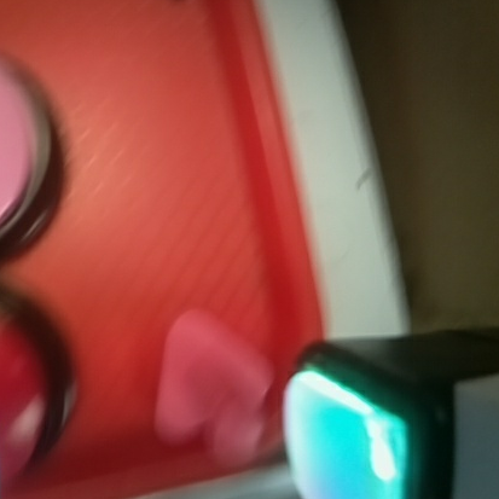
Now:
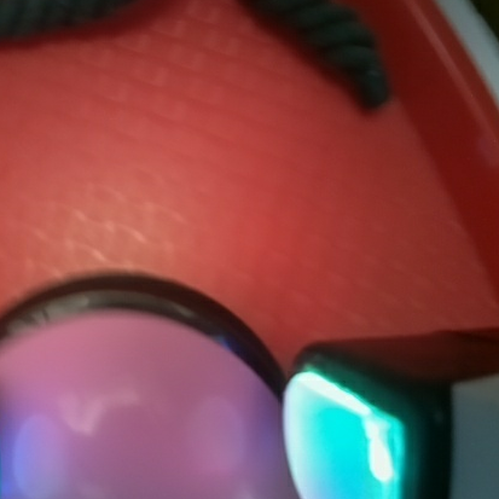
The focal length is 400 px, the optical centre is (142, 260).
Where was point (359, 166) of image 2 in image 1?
[180, 52]
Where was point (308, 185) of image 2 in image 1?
[141, 56]
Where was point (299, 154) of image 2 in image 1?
[141, 35]
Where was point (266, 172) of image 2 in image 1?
[116, 41]
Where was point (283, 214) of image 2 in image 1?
[119, 69]
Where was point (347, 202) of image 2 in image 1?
[164, 72]
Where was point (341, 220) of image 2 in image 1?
[156, 82]
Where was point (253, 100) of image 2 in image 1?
out of view
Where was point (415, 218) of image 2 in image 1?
[209, 94]
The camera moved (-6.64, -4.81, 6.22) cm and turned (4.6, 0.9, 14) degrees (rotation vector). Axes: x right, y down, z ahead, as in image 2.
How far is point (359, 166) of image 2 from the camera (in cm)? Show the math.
Same point in image 1: (180, 52)
Lens distortion: too large to triangulate
Depth ≈ 10.8 cm
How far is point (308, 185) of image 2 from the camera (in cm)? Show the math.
Same point in image 1: (141, 56)
Lens distortion: small
Corrected for the turn = (141, 56) rotated by (-4.6, -0.9, -14) degrees = (91, 101)
Disparity in x = 91 − 308 = -217 px
Pixels from centre = 91 − 142 = -51 px
Depth = (focal length × move right − pixels from centre × move ahead) ÷ disparity = (400 × (-6.64) − (-51) × 6.22) ÷ (-217) = (-2656 − (-317.22)) ÷ (-217) = -2338.78 ÷ (-217) = 10.8 cm
